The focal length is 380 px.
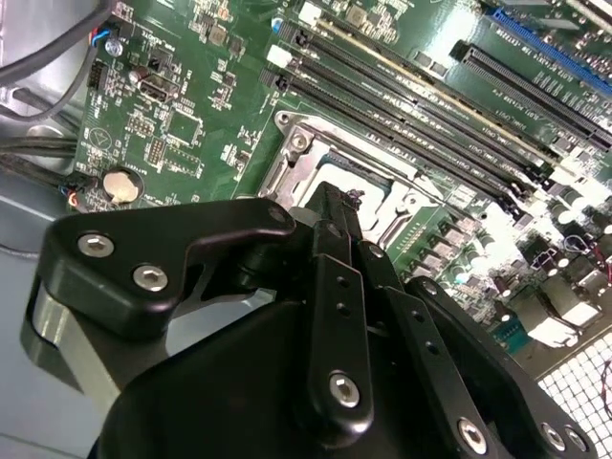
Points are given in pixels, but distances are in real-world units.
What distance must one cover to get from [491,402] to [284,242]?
6.5cm

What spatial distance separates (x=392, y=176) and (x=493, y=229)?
7.3 centimetres

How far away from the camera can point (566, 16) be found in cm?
11.2

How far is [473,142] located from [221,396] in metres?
0.177

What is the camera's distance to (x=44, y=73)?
204 millimetres

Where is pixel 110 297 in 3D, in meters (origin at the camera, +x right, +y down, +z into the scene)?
(-0.033, 0.012, 0.065)

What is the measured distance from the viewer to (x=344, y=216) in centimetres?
14.2

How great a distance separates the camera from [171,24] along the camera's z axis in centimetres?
17.4

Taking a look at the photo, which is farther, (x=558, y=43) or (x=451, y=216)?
(x=451, y=216)

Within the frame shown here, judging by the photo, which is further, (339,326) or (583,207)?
(583,207)

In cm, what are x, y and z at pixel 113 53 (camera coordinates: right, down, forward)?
(-9.2, -8.4, 18.0)

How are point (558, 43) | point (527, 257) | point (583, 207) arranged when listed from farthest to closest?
point (527, 257), point (583, 207), point (558, 43)

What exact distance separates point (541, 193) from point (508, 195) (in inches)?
0.62

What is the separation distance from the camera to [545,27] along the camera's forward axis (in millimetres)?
136

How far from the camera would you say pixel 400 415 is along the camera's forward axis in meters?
0.072

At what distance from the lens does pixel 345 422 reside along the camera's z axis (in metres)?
0.058

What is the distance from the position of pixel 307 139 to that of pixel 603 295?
195 millimetres

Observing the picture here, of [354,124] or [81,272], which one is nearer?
[81,272]

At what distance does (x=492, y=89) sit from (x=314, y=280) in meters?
0.148

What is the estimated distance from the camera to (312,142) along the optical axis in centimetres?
19.3

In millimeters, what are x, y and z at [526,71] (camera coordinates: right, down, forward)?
(103, -73, 175)

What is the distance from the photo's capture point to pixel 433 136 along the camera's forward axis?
19.1 cm

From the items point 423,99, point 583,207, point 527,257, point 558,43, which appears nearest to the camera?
point 558,43
